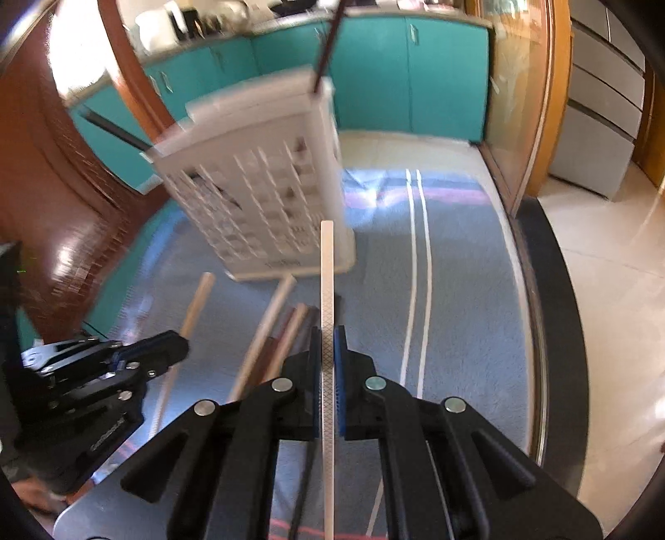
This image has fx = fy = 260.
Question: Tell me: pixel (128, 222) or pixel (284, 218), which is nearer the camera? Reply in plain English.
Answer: Looks like pixel (284, 218).

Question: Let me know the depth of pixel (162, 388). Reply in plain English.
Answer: Maybe 18.5 cm.

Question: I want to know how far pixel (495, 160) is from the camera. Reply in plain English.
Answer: 97.0 cm from the camera.

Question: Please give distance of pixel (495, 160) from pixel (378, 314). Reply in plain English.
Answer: About 122.7 cm.

